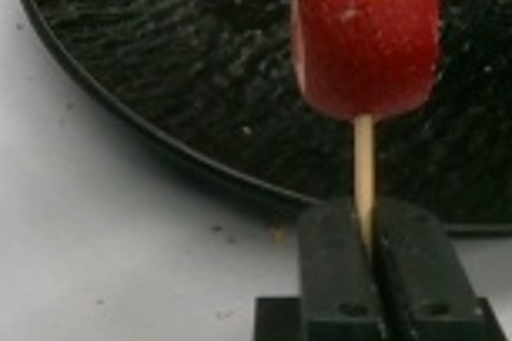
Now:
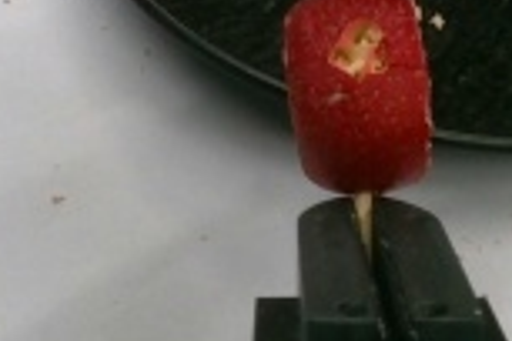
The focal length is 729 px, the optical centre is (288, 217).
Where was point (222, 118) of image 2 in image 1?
[137, 178]
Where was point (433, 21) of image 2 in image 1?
hidden
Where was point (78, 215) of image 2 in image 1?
out of view
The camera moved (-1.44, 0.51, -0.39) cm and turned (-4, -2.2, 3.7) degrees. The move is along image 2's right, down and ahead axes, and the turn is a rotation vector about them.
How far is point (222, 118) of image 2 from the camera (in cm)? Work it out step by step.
In image 1: (137, 178)
Lens distortion: small
Corrected for the turn = (137, 178) rotated by (4, 2.2, -3.7) degrees = (161, 136)
Disparity in x = 161 − 222 = -61 px
Pixels from centre = 161 − 288 = -127 px
Depth = (focal length × move right − pixels from centre × move ahead) ÷ disparity = (729 × (-1.44) − (-127) × (-0.39)) ÷ (-61) = (-1049.76 − 49.53) ÷ (-61) = -1099.29 ÷ (-61) = 18.0 cm
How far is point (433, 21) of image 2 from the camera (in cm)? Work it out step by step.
In image 1: hidden, so can't triangulate
Estimated depth ≈ 19.4 cm
